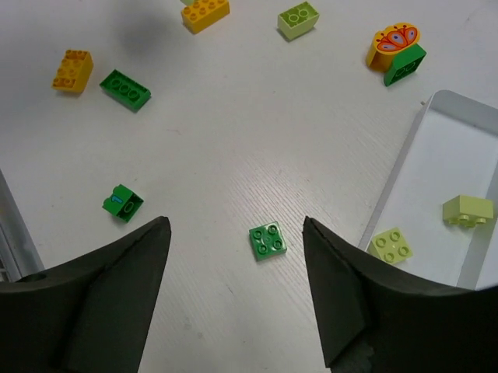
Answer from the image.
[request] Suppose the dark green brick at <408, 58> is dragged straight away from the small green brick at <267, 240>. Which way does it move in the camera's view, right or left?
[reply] Right
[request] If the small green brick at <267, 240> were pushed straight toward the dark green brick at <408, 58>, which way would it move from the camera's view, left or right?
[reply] Right
